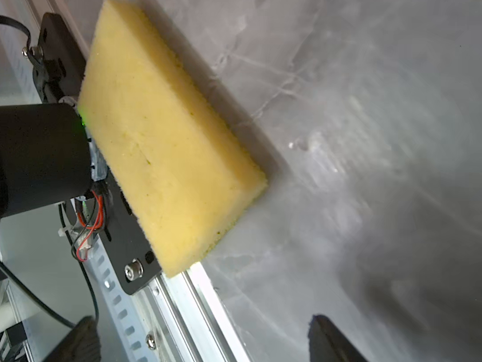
Would the small yellow sponge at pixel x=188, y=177 remain out ahead of the end effector after it moves 2 cm forward? (Y/N) Answer: Y.
L/R offset to the small yellow sponge from the tips? Answer: 0.5 cm left.
